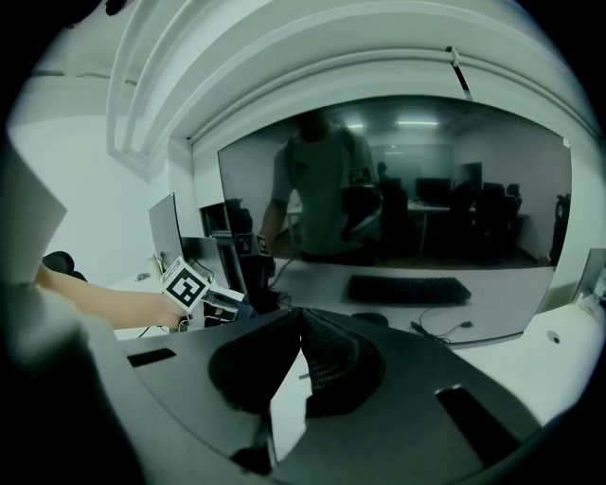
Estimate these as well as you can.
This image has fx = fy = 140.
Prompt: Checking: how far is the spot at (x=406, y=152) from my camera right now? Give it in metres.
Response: Roughly 0.114 metres

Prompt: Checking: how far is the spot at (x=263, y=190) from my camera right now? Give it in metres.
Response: Roughly 0.202 metres

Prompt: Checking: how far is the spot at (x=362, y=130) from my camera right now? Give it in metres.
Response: Roughly 0.126 metres

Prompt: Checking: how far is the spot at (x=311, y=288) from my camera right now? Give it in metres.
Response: Roughly 0.220 metres

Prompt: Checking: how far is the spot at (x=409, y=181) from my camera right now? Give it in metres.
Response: Roughly 0.123 metres

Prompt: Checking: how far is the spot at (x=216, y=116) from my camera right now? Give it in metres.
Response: Roughly 0.700 metres

